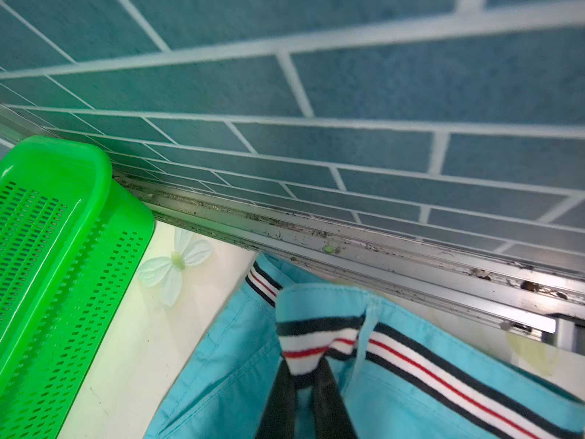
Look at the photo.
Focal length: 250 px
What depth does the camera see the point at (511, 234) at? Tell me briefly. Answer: 172 millimeters.
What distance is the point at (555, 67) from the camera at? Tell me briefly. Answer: It's about 72 millimeters away.
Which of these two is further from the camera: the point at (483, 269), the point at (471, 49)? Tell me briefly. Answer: I'd go with the point at (483, 269).
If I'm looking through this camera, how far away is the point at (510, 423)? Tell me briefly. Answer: 153 millimeters, roughly.
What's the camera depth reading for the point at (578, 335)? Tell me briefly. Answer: Somewhere near 172 millimeters.
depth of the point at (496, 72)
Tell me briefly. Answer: 79 millimeters.
